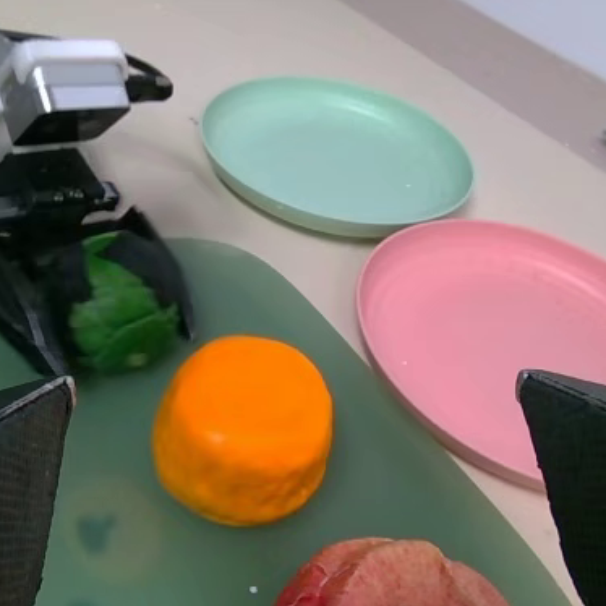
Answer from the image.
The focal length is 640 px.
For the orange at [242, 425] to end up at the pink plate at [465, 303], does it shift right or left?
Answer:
right
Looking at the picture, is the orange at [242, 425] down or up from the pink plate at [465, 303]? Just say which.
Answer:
down
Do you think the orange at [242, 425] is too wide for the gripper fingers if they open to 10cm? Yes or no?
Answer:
no
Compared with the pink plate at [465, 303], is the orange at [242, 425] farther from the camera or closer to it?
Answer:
closer
